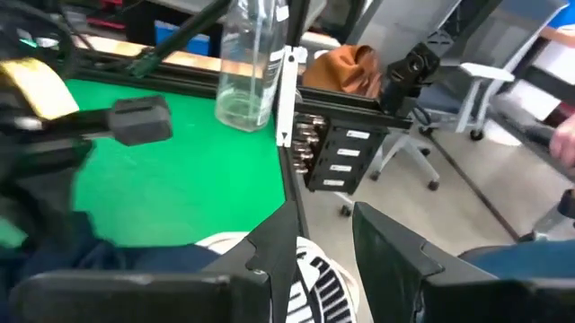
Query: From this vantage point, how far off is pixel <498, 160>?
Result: around 2.378 m
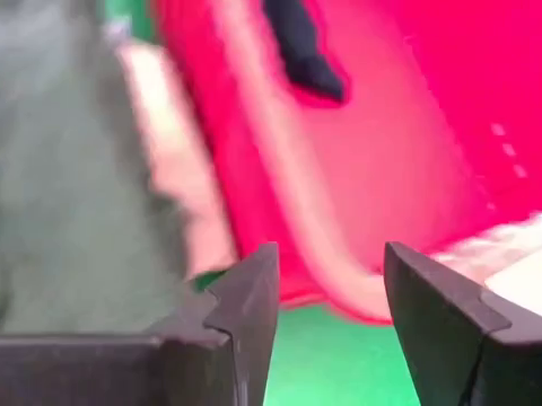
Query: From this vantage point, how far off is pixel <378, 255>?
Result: around 0.412 m
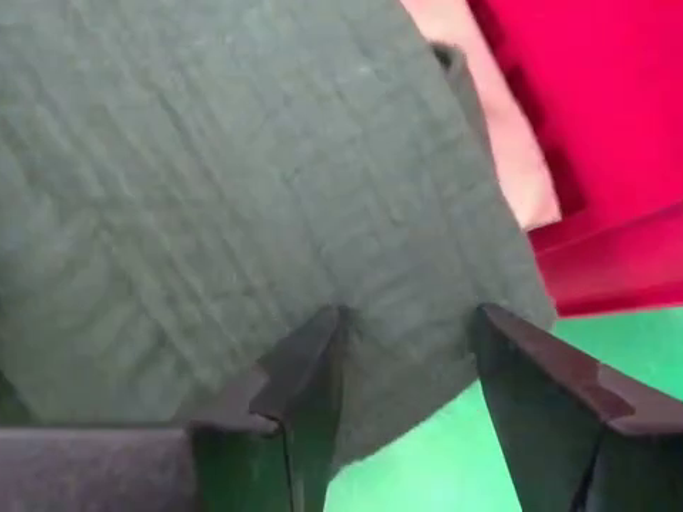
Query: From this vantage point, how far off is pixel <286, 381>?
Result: around 0.068 m
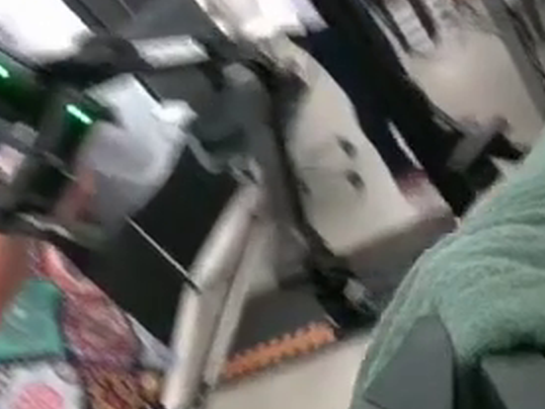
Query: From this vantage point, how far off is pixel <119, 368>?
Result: around 2.820 m
